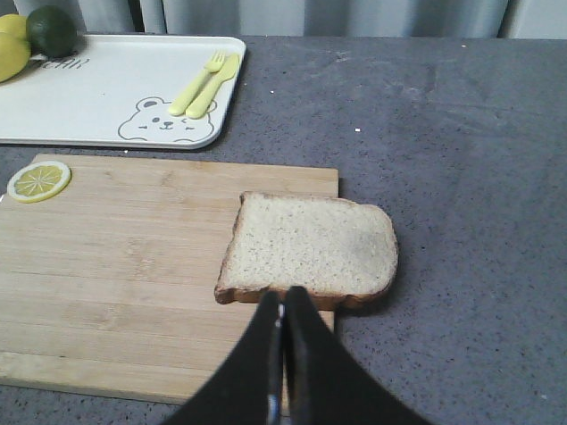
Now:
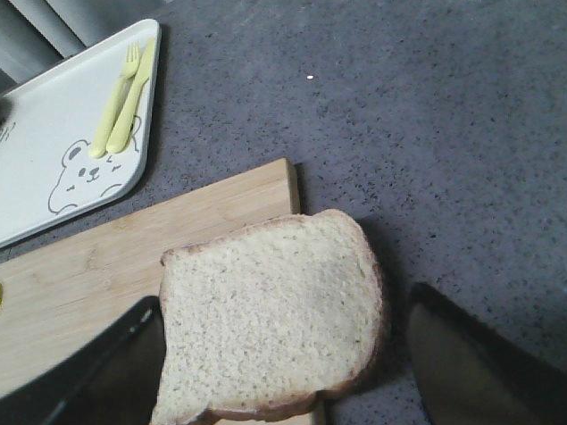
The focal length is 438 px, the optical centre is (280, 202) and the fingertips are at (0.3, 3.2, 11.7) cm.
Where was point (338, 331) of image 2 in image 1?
[366, 269]
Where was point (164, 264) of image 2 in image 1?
[243, 198]
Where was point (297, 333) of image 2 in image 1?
[339, 263]
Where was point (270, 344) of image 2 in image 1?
[320, 263]
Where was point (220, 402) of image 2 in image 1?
[280, 284]
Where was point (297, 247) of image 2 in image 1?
[346, 218]
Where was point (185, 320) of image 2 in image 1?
[257, 234]
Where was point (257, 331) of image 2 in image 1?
[311, 254]
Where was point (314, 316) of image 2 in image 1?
[352, 257]
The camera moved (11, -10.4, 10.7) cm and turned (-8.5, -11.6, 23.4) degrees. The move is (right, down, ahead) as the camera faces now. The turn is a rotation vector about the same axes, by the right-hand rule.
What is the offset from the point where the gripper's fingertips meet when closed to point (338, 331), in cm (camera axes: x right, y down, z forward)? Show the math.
In image 1: (366, 269)
Lens distortion: small
With the camera's turn undone = (366, 269) rotated by (8.5, 11.6, -23.4) degrees = (468, 147)
Shift in y = 147 - 331 = -184 px
Pixels from centre = 147 - 202 = -55 px
Depth = (focal length × move down - pixels from centre × move ahead) / shift = (438 × (-10.4) - (-55) × 10.7) / (-184) = (-4555.2 - (-588.5)) / (-184) = -3966.7 / (-184) = 21.6 cm
Right of the camera = (x - centre x) × depth / focal length = (338 - 280) × 21.6 / 438 = 2.9 cm
Down from the camera = (y - centre y) × depth / focal length = (331 - 202) × 21.6 / 438 = 6.4 cm
From the fingertips = (right, down, depth) - fingertips = (2.9, 6.4, 21.6) - (0.3, 3.2, 11.7) = (2.6, 3.2, 9.9) cm
Would closing now pinch that exact spot? no
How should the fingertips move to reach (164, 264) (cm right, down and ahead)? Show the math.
In image 1: (243, 198)
Lens distortion: small
With the camera's turn undone = (243, 198) rotated by (8.5, 11.6, -23.4) degrees = (318, 131)
Shift in x = 318 - 164 = 154 px
Pixels from centre = 318 - 280 = 38 px
Depth = (focal length × move right - pixels from centre × move ahead) / shift = (438 × 11 - 38 × 10.7) / 154 = (4818 - 406.6) / 154 = 4411.4 / 154 = 28.6 cm
Right of the camera = (x - centre x) × depth / focal length = (164 - 280) × 28.6 / 438 = -7.6 cm
Down from the camera = (y - centre y) × depth / focal length = (264 - 202) × 28.6 / 438 = 4.0 cm
From the fingertips = (right, down, depth) - fingertips = (-7.6, 4.0, 28.6) - (0.3, 3.2, 11.7) = (-7.9, 0.8, 16.9) cm
Would closing now pinch that exact spot? no
